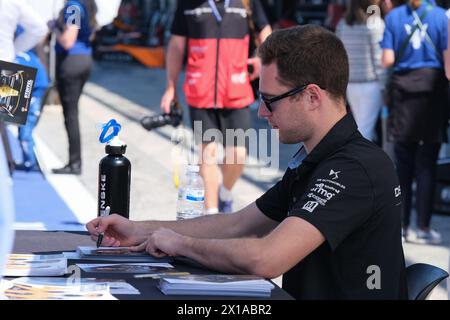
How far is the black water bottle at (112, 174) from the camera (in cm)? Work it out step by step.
Endpoints: (114, 118), (112, 214)
Real size ≈ 32.9 cm
Size in pixels = sqrt((114 - 112)^2 + (214 - 118)^2) = 96 px
Focal length ≈ 1020 px
Depth = focal length * real size / size in pixels = 1020 * 32.9 / 96 = 349.6 cm
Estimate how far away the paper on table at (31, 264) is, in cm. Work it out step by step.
Endpoints: (5, 265), (67, 265)
Real size ≈ 17.2 cm
Size in pixels = 67 - 5 = 62 px
Depth = focal length * real size / size in pixels = 1020 * 17.2 / 62 = 283.0 cm
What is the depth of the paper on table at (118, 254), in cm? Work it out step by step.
Endpoints: (76, 252), (171, 258)
Real size ≈ 28.9 cm
Size in pixels = sqrt((171 - 76)^2 + (258 - 252)^2) = 95 px
Depth = focal length * real size / size in pixels = 1020 * 28.9 / 95 = 310.3 cm
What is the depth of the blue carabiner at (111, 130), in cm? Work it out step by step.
Endpoints: (99, 141), (120, 124)
Real size ≈ 9.5 cm
Size in pixels = sqrt((120 - 99)^2 + (141 - 124)^2) = 27 px
Depth = focal length * real size / size in pixels = 1020 * 9.5 / 27 = 358.9 cm
